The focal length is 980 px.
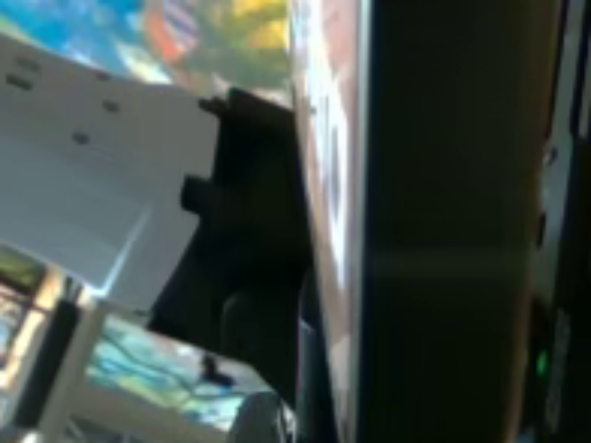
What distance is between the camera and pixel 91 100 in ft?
1.021

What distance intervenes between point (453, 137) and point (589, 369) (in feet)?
1.112

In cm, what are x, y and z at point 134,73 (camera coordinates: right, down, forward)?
(-23.3, -21.6, 141.0)

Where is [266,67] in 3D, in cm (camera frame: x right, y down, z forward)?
(-3.8, -20.9, 130.8)

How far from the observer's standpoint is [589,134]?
401 millimetres

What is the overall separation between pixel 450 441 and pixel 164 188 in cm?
25.1

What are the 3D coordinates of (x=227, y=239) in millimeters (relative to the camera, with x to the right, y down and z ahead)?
(-21, 5, 308)

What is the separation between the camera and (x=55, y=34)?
1372mm

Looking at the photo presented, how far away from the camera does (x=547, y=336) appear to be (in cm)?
36.6

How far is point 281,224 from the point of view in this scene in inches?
12.57

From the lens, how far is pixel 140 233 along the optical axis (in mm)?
301

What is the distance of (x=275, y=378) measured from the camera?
321 mm

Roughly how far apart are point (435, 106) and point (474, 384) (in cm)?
1.7

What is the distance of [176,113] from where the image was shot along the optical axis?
0.326 metres

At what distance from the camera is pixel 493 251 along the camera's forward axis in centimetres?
5.2

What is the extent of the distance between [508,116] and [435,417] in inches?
0.77
